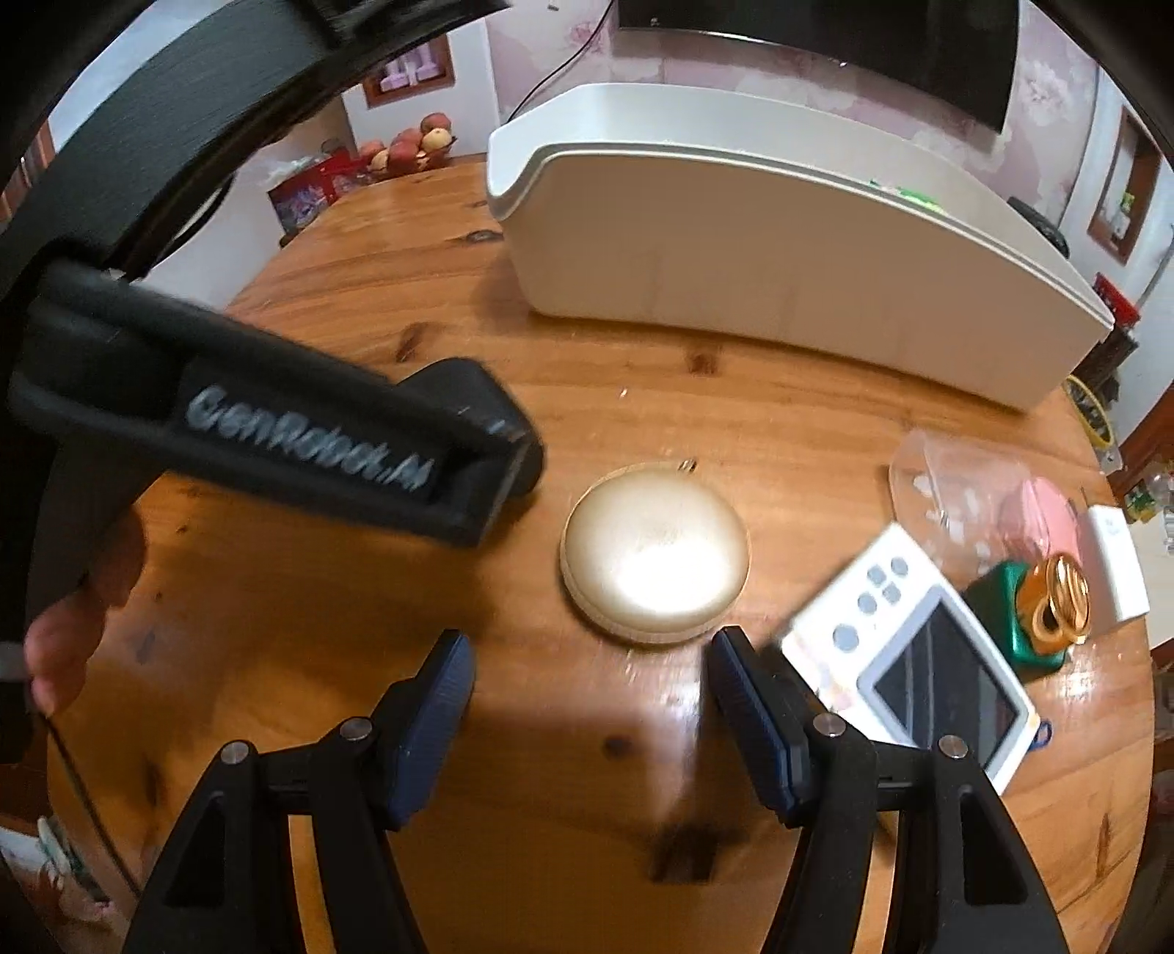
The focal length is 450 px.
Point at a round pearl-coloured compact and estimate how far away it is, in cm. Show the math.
Pixel: (654, 551)
Edge pixels: (589, 619), (720, 495)
Size in the image = √((720 − 589)² + (619 − 495)²) = 180 px
Actual size ≈ 5.0 cm
Depth = focal length × actual size ÷ size in the image = 450 × 5.0 ÷ 180 = 12.5 cm
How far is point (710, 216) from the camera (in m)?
0.125
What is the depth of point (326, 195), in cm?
68.7
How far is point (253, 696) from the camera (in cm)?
11.2
